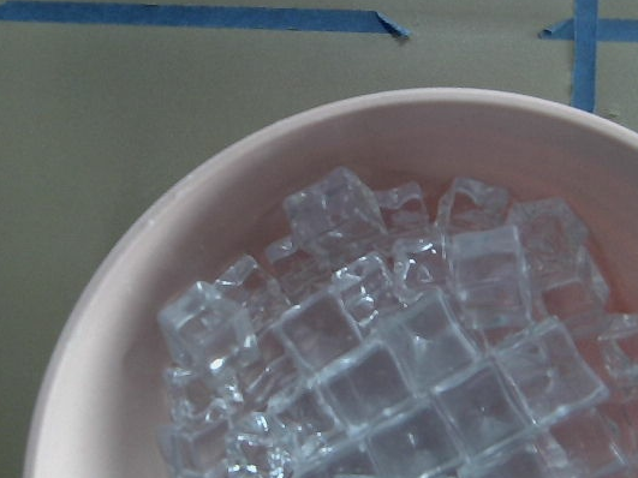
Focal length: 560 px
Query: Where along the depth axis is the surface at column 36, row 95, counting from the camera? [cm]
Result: 25.0 cm
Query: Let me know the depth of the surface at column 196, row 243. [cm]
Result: 16.1 cm
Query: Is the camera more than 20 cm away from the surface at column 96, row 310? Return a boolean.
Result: False
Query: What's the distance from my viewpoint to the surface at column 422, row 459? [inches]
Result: 6.5 in
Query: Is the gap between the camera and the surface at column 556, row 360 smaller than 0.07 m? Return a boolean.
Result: False
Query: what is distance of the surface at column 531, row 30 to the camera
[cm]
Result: 23.9 cm
